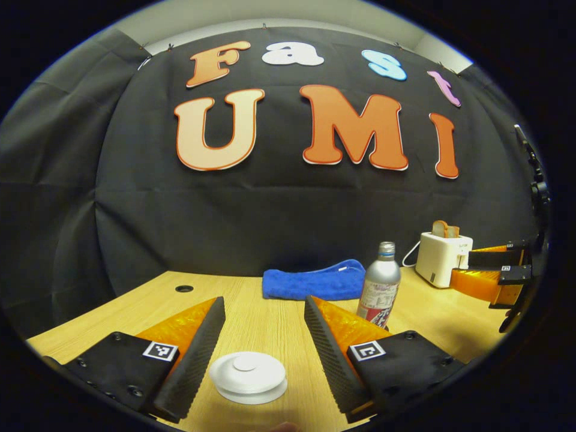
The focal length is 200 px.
Prompt: how far away is the spot at pixel (381, 264) from the camera in this shot
(in mm)
Response: 253 mm

Prompt: Please report the distance between the lens and the spot at pixel (396, 113). (in mm)
Response: 498 mm

Prompt: How much distance separates the camera from the spot at pixel (137, 171)? (in mm)
Response: 508 mm

Prompt: Quick one: depth of the spot at pixel (238, 324)? (in mm)
Response: 329 mm

Prompt: Estimate the camera's range to the spot at pixel (137, 284). (in mm)
Response: 525 mm

Prompt: How far is it from the spot at pixel (381, 264) over to the spot at pixel (319, 267)? (in mm)
Response: 372 mm

